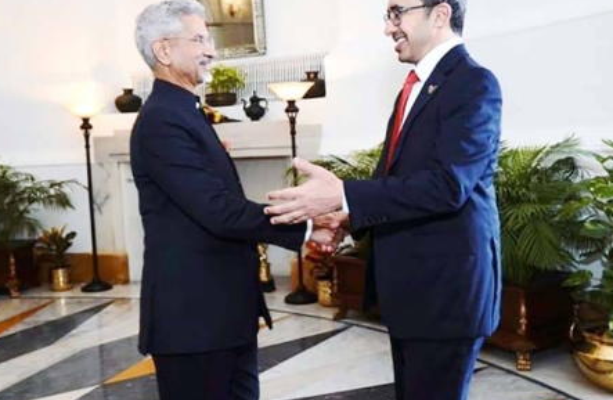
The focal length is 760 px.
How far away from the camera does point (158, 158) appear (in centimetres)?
188

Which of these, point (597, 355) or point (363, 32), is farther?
point (363, 32)

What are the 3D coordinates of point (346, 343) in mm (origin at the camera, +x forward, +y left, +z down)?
(4315, -228, 820)

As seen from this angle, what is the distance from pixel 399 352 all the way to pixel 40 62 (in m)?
5.28

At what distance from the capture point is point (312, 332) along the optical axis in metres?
4.60

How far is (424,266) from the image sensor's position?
6.12ft

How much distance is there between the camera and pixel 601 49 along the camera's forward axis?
3746 mm

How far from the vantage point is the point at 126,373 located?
3.90m

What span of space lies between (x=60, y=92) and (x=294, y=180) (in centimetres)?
254

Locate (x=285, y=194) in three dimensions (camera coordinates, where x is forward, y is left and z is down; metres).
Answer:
(1.95, 0.05, -0.01)

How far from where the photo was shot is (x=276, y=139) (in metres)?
5.64

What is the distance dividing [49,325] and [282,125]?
2171 millimetres

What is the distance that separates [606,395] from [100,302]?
3697 mm

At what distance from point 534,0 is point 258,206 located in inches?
110

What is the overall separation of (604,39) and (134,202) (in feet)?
13.0

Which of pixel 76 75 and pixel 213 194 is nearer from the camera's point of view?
pixel 213 194

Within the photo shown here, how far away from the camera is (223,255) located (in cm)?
195

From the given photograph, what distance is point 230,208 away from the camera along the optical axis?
6.17 feet

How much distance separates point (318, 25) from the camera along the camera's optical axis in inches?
238

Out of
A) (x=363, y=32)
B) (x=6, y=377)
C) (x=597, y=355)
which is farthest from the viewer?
(x=363, y=32)

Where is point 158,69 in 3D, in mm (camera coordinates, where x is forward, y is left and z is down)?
(2001, 395, -347)

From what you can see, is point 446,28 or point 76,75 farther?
point 76,75

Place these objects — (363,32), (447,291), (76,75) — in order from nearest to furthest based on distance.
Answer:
(447,291), (363,32), (76,75)
